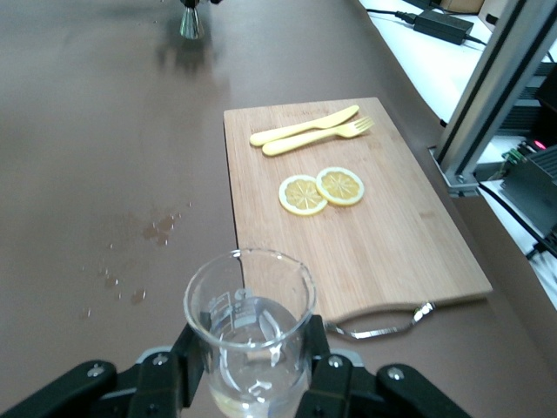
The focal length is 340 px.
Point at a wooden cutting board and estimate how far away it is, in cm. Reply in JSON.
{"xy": [393, 252], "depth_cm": 34.6}
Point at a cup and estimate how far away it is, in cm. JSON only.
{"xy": [250, 300], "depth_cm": 17.0}
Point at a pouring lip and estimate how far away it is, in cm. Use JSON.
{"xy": [200, 330], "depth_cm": 12.6}
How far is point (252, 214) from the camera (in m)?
0.374
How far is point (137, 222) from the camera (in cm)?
38.7
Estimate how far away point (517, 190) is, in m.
0.404
